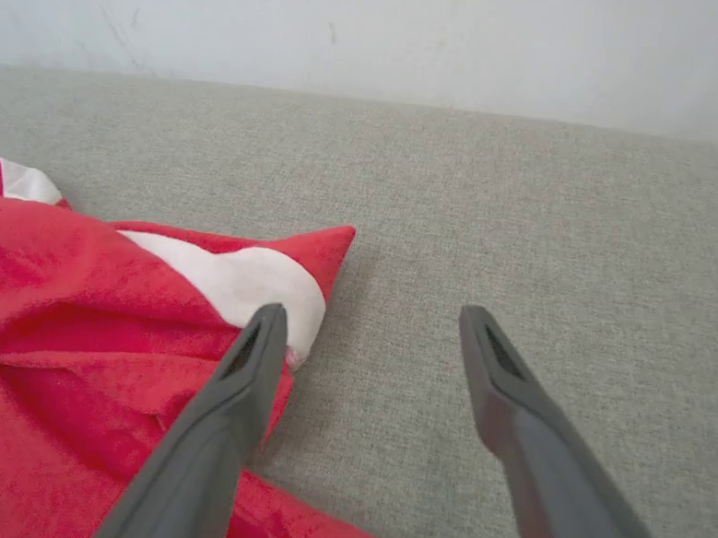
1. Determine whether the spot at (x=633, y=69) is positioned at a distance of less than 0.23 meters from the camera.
no
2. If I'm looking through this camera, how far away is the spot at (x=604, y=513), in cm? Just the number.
6.0
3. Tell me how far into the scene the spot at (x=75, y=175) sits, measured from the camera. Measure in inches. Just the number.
10.8
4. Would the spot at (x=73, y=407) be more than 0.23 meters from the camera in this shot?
no
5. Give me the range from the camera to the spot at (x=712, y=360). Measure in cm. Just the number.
18.3
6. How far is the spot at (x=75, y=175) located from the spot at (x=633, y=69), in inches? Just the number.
17.0
